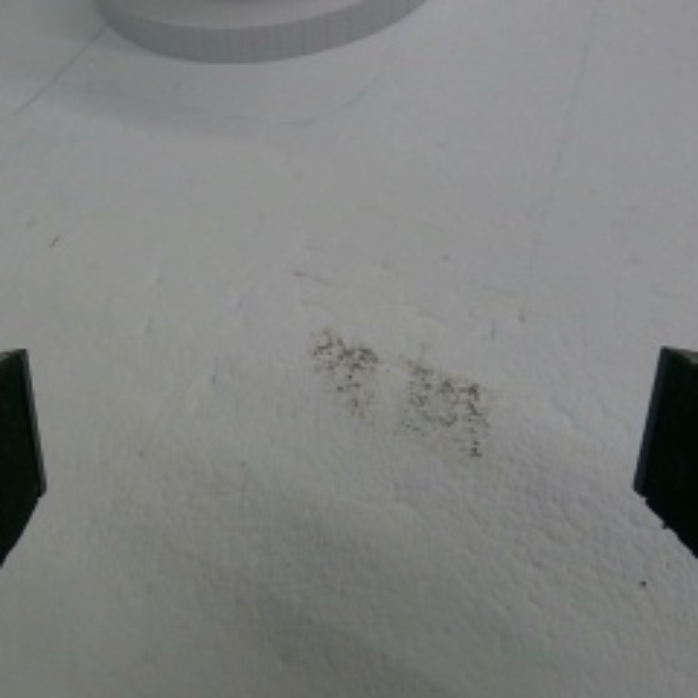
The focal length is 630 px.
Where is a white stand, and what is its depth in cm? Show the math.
Position in the image: (199, 30)
Endpoints: (117, 31), (376, 31)
Apparent size = 376 − 117 = 259 px
Physical size ≈ 11.1 cm
Distance from the camera = focal length × physical size / apparent size = 630 × 11.1 / 259 = 27.0 cm
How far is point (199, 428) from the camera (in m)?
0.17
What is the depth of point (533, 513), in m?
0.15
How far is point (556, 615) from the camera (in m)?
0.13
